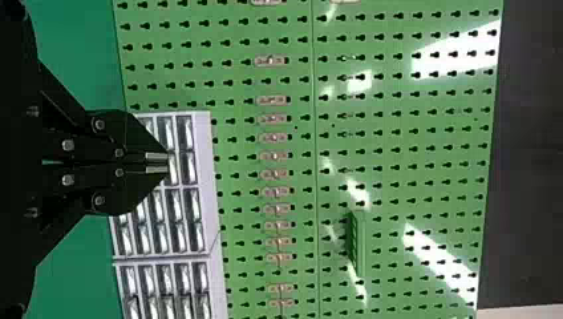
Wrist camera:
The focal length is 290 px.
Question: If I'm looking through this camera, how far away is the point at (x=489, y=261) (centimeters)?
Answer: 93.9cm

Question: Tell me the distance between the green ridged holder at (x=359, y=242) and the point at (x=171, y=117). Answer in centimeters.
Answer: 56.4cm

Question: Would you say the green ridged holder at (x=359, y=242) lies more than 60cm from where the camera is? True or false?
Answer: true

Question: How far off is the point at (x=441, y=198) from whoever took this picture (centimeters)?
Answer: 82.2cm

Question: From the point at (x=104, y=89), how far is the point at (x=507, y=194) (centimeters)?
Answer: 118.1cm

